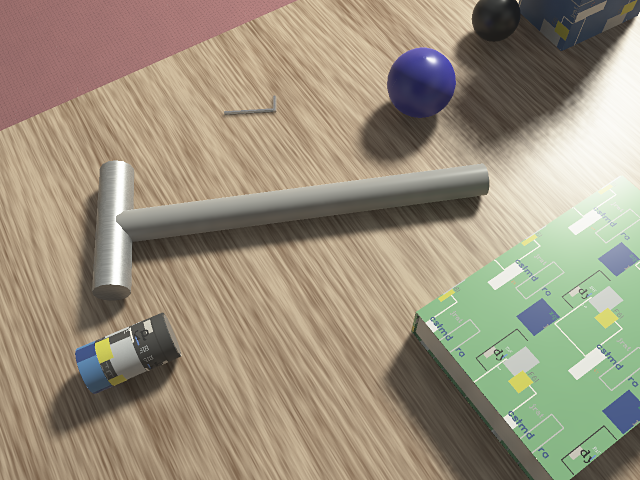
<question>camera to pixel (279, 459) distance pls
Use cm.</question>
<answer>39.0 centimeters</answer>
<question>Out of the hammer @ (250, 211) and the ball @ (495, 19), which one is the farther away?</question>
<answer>The ball</answer>
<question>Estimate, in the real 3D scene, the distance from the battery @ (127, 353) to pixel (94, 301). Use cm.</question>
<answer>7.4 centimeters</answer>
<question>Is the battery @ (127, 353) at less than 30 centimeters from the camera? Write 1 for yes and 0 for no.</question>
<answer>0</answer>
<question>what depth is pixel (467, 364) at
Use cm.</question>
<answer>37.9 centimeters</answer>
